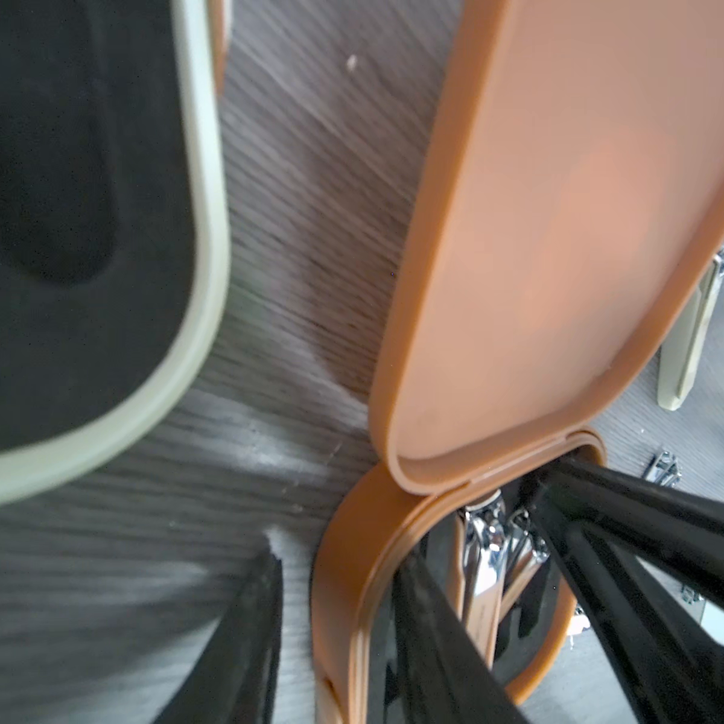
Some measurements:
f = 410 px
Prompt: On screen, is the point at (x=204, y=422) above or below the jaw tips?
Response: In the picture, the point at (x=204, y=422) is above the jaw tips.

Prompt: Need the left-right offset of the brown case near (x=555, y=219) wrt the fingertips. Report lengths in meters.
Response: The off-center distance of the brown case near (x=555, y=219) from the gripper centerline is 0.041 m to the right.

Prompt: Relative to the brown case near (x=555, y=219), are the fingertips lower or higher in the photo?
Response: In the photo, the fingertips appear lower than the brown case near (x=555, y=219).

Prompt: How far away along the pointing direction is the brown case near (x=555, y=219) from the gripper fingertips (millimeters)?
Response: Only counting the approach direction, the brown case near (x=555, y=219) is forward of the fingertip plane by 13 mm.

